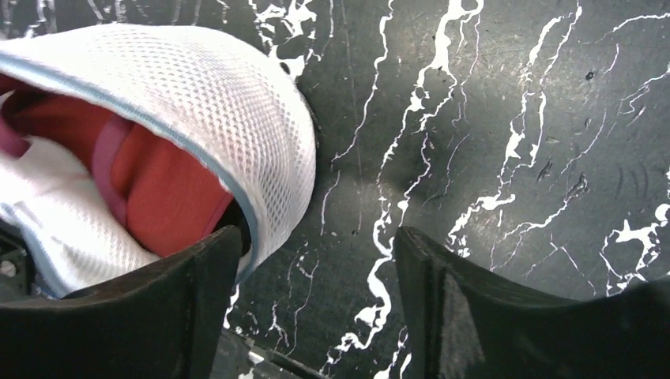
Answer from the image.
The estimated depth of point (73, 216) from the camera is 8 in.
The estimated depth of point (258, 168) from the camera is 6 in.
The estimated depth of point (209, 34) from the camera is 8 in.
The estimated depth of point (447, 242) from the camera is 9 in.
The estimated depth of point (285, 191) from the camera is 7 in.
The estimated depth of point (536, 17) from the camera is 7 in.
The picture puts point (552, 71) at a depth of 8 in.
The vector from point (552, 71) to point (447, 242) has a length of 5 in.
